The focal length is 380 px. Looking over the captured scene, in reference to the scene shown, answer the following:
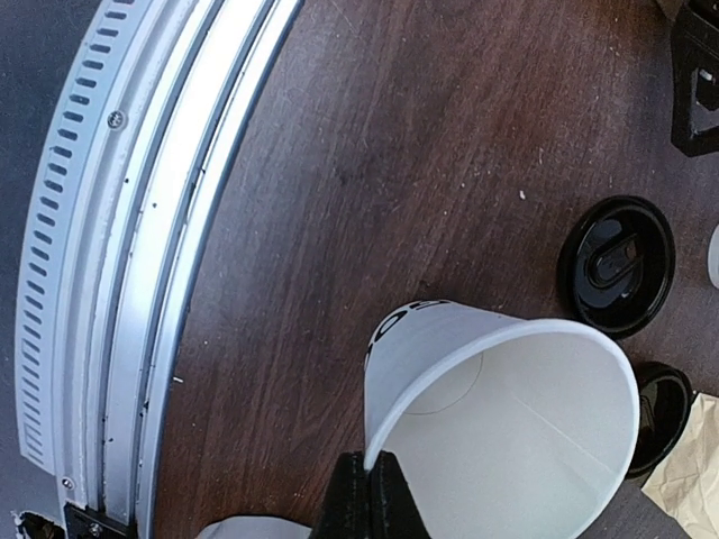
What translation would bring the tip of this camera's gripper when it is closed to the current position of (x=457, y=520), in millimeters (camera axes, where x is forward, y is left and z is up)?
(15, -30, -32)

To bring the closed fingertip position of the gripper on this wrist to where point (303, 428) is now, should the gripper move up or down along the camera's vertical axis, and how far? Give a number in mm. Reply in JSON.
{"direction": "down", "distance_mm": 43}

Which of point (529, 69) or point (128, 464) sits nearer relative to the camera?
point (529, 69)

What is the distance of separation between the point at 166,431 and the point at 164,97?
0.204 meters

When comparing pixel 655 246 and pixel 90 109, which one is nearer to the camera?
pixel 90 109

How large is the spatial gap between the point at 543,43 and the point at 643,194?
0.121 m

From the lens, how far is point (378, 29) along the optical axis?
181mm

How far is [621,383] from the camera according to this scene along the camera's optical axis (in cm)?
9.3

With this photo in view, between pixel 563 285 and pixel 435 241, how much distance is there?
83 mm

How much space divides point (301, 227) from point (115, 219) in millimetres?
110

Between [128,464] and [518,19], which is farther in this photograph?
[128,464]

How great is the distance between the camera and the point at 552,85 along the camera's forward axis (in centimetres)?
19.3

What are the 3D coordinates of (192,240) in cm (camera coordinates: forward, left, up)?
(19.1, 9.3, 1.4)

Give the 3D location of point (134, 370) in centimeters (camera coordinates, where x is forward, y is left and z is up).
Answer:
(20.0, 14.3, -6.4)

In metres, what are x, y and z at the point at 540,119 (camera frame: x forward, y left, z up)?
(0.196, -0.103, 0.086)

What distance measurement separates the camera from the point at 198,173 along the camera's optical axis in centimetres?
18.6

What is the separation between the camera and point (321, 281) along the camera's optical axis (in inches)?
7.92

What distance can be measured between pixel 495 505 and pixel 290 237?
15.6cm

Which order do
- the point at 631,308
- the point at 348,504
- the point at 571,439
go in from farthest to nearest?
the point at 631,308, the point at 571,439, the point at 348,504

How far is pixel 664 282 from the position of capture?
19.3 cm

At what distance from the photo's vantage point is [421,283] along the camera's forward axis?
20.6cm

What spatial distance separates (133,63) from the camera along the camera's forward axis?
169 mm

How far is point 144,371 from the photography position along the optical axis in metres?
0.201

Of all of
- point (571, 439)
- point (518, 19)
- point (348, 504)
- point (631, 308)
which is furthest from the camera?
point (631, 308)

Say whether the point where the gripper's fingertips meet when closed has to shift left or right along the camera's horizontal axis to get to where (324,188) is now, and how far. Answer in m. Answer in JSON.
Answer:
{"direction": "left", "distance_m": 0.023}

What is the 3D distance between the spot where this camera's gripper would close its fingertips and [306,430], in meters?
0.136

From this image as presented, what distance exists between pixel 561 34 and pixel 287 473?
33.2 cm
